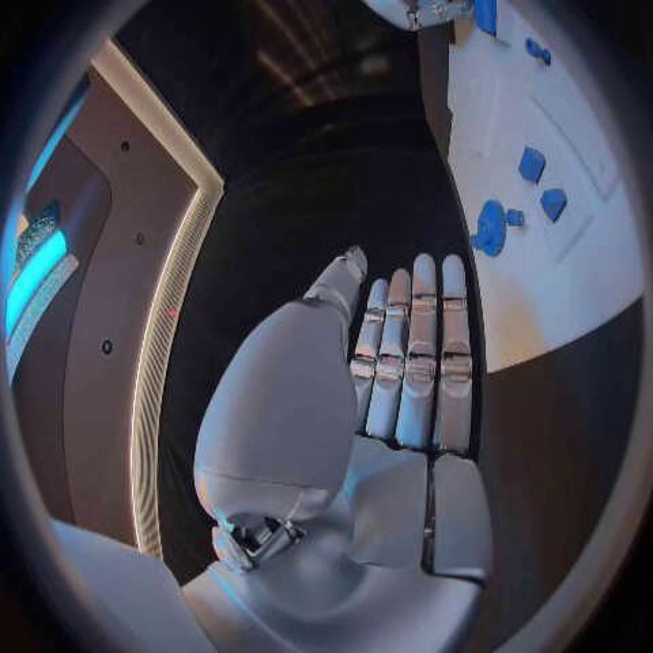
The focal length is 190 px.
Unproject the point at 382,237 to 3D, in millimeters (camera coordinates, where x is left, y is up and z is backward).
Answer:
(-236, 305, -736)

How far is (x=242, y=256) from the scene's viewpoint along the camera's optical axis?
1046mm

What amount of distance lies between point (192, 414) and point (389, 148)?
1.743m

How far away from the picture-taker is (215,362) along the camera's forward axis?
0.880 m

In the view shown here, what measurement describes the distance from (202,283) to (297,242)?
81.6 cm

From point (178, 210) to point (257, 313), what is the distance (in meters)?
1.344

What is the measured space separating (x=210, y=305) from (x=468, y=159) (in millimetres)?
1300

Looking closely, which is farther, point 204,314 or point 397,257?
point 204,314

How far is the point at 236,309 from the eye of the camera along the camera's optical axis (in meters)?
0.928

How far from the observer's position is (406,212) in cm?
72.9

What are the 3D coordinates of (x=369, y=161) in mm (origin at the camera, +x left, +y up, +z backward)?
(-248, 791, -917)

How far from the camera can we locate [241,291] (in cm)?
95.2

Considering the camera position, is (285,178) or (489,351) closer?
(489,351)

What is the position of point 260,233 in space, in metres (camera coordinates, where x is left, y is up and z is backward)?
(0.424, 0.462, -1.048)

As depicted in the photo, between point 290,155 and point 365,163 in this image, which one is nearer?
point 365,163

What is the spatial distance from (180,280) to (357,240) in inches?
55.89

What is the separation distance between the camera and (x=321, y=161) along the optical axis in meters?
1.074

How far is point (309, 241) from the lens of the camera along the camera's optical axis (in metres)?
0.879

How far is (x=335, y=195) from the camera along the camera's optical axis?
0.915 meters

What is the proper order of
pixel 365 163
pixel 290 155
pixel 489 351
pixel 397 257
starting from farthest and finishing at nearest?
pixel 290 155
pixel 365 163
pixel 397 257
pixel 489 351

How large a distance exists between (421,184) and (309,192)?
2.099ft

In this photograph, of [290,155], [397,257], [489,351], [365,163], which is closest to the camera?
[489,351]

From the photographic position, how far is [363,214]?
808 mm
